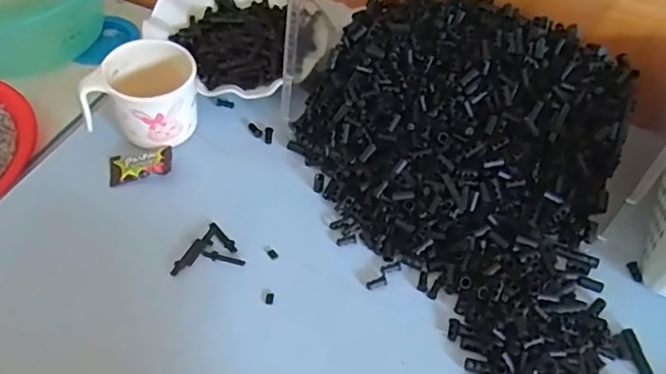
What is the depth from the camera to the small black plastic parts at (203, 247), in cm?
44.8
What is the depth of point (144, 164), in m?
0.476
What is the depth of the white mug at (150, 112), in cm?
49.5
